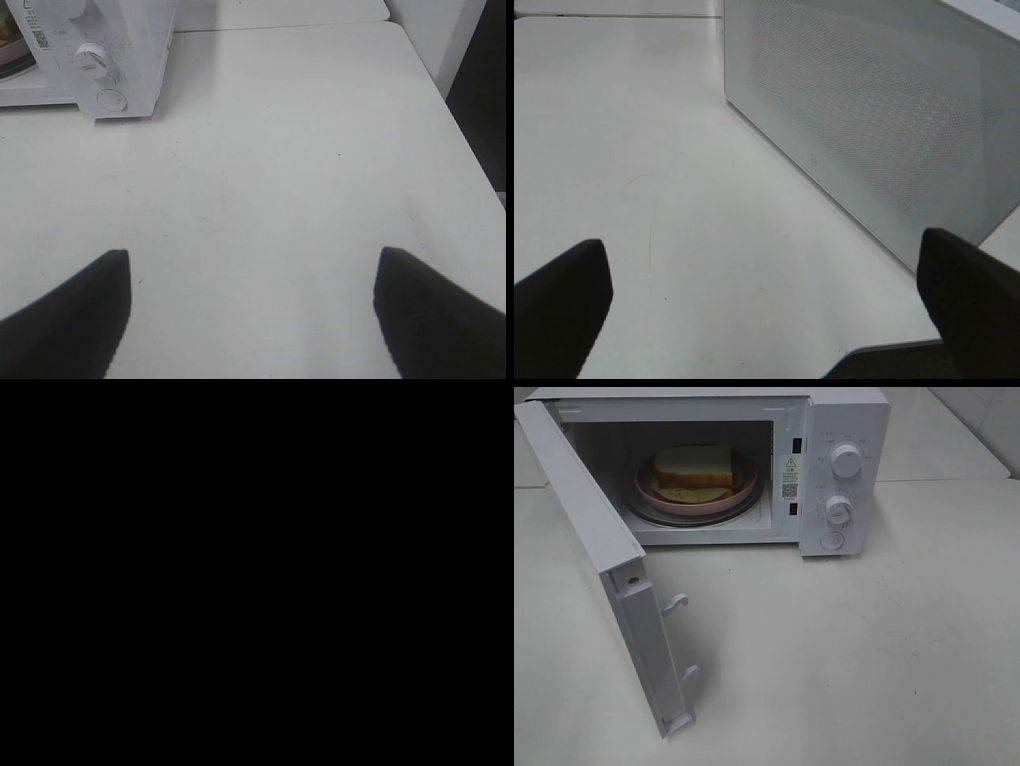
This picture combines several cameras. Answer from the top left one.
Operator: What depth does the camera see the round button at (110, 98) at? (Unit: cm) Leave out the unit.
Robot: 50.4
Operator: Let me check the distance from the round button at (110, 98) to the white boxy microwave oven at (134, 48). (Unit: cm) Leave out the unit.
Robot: 8.2
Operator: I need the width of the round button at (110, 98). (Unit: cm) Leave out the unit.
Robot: 3.6
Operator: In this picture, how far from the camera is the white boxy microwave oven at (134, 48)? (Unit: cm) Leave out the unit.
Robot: 45.7
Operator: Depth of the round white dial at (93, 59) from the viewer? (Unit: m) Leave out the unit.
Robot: 0.442
